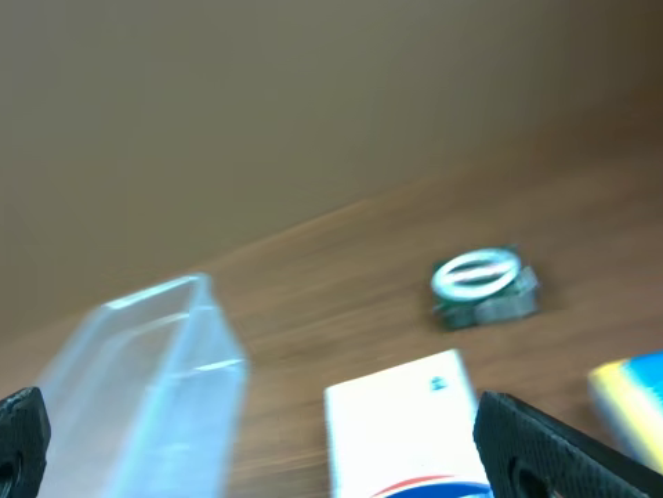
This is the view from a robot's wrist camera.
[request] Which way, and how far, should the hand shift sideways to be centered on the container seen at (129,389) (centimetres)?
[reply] left by 14.4 cm
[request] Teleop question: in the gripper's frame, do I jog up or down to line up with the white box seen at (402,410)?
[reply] down
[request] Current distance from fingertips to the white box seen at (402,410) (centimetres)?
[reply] 18.6 cm
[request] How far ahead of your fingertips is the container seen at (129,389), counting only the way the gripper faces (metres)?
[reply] 0.268 m
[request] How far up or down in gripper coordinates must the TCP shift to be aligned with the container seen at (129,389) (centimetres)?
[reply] down by 23.7 cm
